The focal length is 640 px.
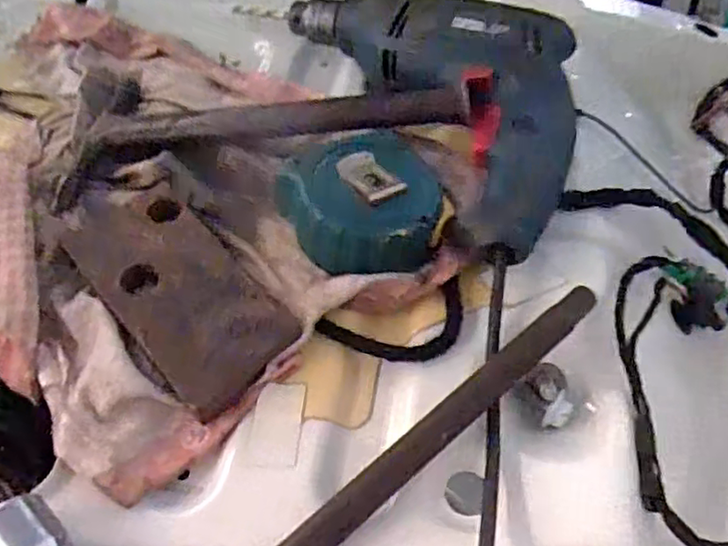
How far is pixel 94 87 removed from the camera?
41.5cm

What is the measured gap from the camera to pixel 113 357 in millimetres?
301

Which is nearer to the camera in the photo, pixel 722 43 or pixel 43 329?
pixel 43 329

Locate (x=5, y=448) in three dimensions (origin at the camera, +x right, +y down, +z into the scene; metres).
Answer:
(-0.192, 0.094, 0.357)

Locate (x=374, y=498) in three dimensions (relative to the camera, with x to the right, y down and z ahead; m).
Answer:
(0.004, 0.090, 0.257)

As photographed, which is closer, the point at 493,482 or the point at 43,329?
the point at 493,482

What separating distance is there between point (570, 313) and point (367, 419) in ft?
0.360

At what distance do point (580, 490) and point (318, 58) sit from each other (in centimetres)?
36.3

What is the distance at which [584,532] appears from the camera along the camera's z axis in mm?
260

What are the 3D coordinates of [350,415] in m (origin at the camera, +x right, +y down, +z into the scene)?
(-0.006, 0.066, 0.299)

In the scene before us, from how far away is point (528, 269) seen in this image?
347 millimetres

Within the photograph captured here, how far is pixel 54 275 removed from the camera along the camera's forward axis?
1.070ft

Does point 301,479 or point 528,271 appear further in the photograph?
point 528,271

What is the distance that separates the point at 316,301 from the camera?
0.317 meters

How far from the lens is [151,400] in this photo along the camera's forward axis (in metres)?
0.290

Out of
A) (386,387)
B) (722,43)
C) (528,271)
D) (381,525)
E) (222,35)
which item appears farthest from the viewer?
(722,43)

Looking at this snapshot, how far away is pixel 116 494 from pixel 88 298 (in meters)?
0.103

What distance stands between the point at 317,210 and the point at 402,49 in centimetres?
14.4

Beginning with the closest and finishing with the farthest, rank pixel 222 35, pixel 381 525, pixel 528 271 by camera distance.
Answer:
1. pixel 381 525
2. pixel 528 271
3. pixel 222 35

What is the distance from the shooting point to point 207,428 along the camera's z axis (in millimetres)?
288

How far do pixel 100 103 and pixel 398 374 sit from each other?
25.3 cm

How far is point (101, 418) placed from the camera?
0.932 feet

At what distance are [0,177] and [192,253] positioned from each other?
107mm
